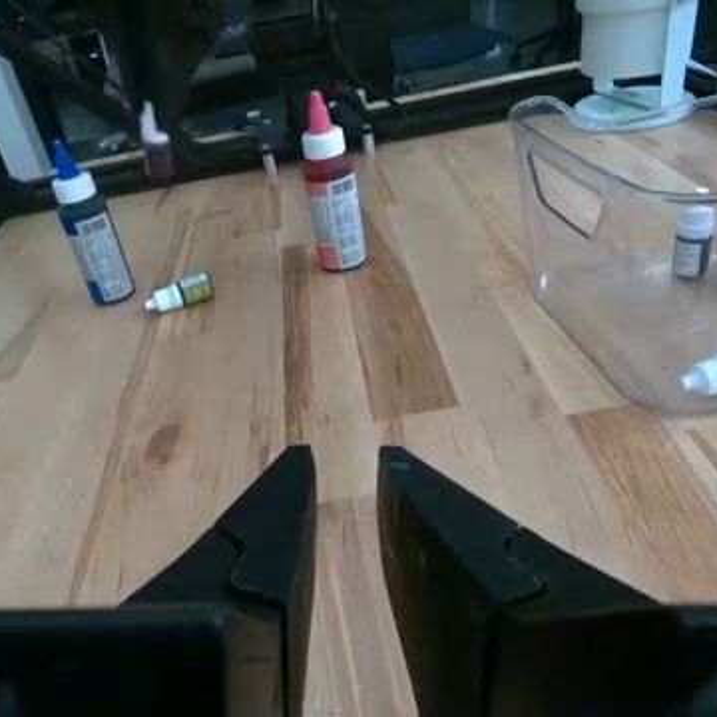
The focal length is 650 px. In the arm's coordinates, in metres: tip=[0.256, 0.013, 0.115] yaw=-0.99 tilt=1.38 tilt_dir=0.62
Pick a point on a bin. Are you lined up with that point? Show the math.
Bin: at (638, 299)
Going straight down, the gripper lands: below the image
Offset right in the image ≈ 0.140 m
Offset up in the image ≈ 0.188 m
Image right, in the arm's axes = (cos(yaw), sin(yaw)) = (cos(-0.99), sin(-0.99)) = (0.549, -0.836)
Image up, in the arm's axes = (-sin(yaw), cos(yaw)) = (0.836, 0.549)
Move = offset right × image right + offset up × image up = 0.140 × (0.549, -0.836) + 0.188 × (0.836, 0.549) = (0.234, -0.014) m
Goal = tip + move = (0.256, 0.013) + (0.234, -0.014) = (0.490, -0.001) m
Distance to move = √(0.234² + (-0.014)²) = 0.234 m
Lined up (within 0.02 m)? 0.234 ≥ 0.02, so no
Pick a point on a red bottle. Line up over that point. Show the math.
Red bottle: at (333, 192)
Going straight down, the gripper lands: below the image
Offset right in the image ≈ 0.010 m
Offset up in the image ≈ 0.347 m
Image right, in the arm's axes = (cos(yaw), sin(yaw)) = (cos(-0.99), sin(-0.99)) = (0.549, -0.836)
Image up, in the arm's axes = (-sin(yaw), cos(yaw)) = (0.836, 0.549)
Move = offset right × image right + offset up × image up = 0.010 × (0.549, -0.836) + 0.347 × (0.836, 0.549) = (0.296, 0.182) m
Goal = tip + move = (0.256, 0.013) + (0.296, 0.182) = (0.552, 0.195) m
Distance to move = √(0.296² + 0.182²) = 0.347 m
Lined up to begin with (within 0.02 m)? 0.347 ≥ 0.02, so no
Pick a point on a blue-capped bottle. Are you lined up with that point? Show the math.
Blue-capped bottle: at (94, 238)
Going straight down, the gripper lands: below the image
Offset right in the image ≈ -0.165 m
Offset up in the image ≈ 0.361 m
Image right, in the arm's axes = (cos(yaw), sin(yaw)) = (cos(-0.99), sin(-0.99)) = (0.549, -0.836)
Image up, in the arm's axes = (-sin(yaw), cos(yaw)) = (0.836, 0.549)
Move = offset right × image right + offset up × image up = -0.165 × (0.549, -0.836) + 0.361 × (0.836, 0.549) = (0.211, 0.336) m
Goal = tip + move = (0.256, 0.013) + (0.211, 0.336) = (0.467, 0.349) m
Distance to move = √(0.211² + 0.336²) = 0.397 m
Lined up (within 0.02 m)? 0.397 ≥ 0.02, so no
